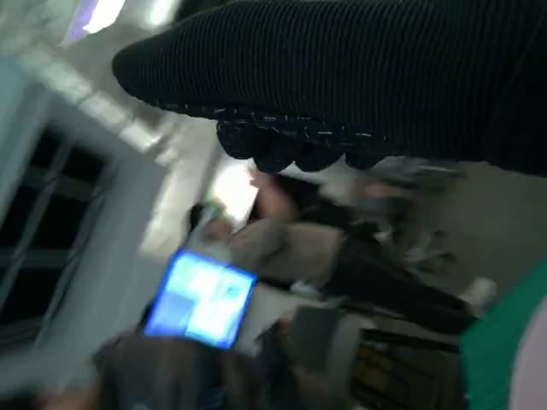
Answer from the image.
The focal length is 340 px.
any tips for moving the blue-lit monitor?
Hold it by the frame or stand and don't press on the display.
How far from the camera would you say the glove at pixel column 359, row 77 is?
The distance between the lens and the glove at pixel column 359, row 77 is 6.3 centimetres.
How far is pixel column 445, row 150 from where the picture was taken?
The depth at pixel column 445, row 150 is 6.3 centimetres.
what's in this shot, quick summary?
A blurry, tilted view of a room with people sitting near bright screens, and a dark ribbed, glove-like shape across the top.
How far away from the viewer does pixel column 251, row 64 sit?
Seen from the camera, pixel column 251, row 64 lies at a depth of 7.1 centimetres.
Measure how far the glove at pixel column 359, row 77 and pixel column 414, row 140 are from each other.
A straight line from the glove at pixel column 359, row 77 to pixel column 414, row 140 would be 1.6 centimetres long.
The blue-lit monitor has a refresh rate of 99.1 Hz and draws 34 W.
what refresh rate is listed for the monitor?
99.1 Hz
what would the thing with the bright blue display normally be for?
viewing computer output
